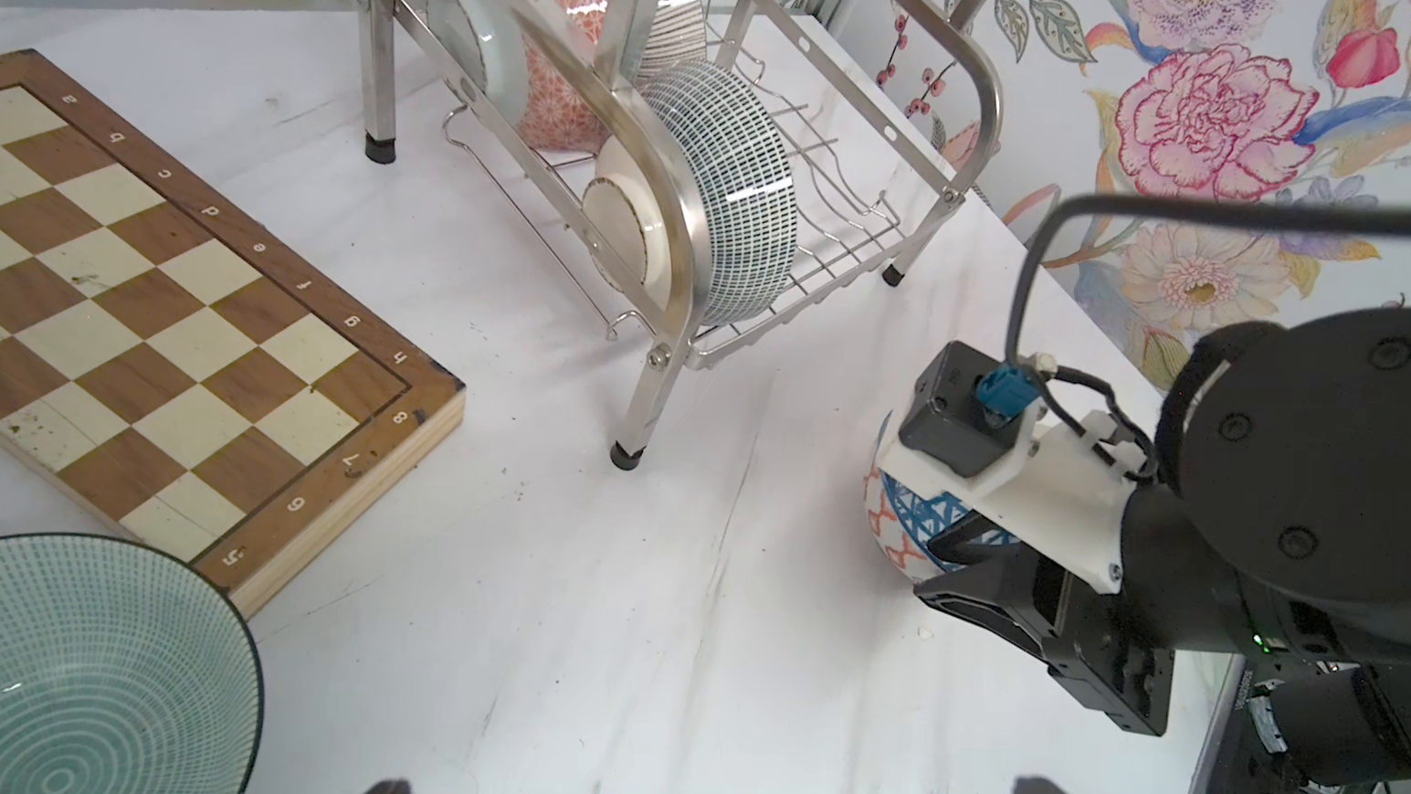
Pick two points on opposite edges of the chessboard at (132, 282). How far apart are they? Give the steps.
Actual size ≈ 13.1 cm
Opposite edges: (7, 447), (207, 185)
Size in the image = √((207 - 7)² + (447 - 185)²) = 330 px
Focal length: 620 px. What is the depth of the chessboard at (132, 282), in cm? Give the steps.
Distance from the camera = focal length × actual size / size in the image = 620 × 13.1 / 330 = 24.6 cm
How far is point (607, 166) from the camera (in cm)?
26.9
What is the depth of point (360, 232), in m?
0.336
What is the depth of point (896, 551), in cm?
33.1
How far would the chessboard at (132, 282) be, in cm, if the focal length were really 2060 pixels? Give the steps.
Distance from the camera = focal length × actual size / size in the image = 2060 × 13.1 / 330 = 81.8 cm
